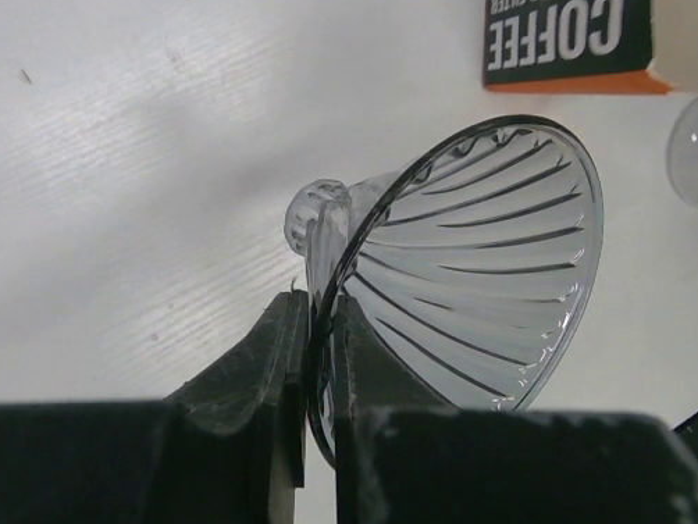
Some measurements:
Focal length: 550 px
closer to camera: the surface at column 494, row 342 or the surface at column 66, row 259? The surface at column 494, row 342 sits closer.
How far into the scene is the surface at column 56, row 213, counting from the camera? The depth is 28.7 cm.
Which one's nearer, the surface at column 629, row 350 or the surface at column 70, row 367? The surface at column 70, row 367 is nearer.
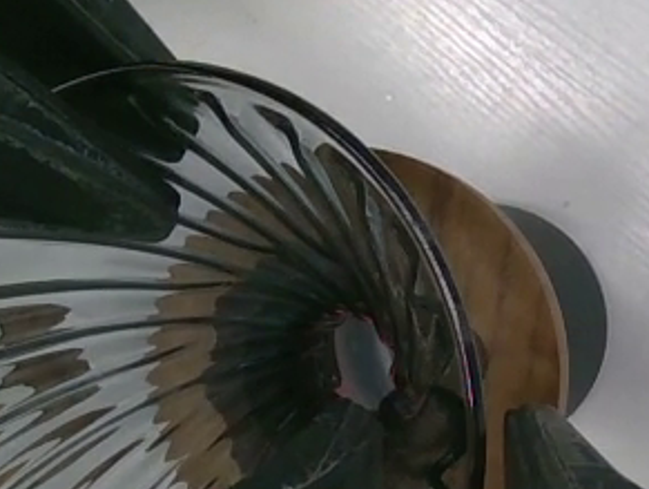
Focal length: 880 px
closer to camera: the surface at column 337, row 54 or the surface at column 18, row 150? The surface at column 18, row 150 sits closer.
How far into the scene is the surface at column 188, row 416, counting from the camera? The depth is 18.9 cm.
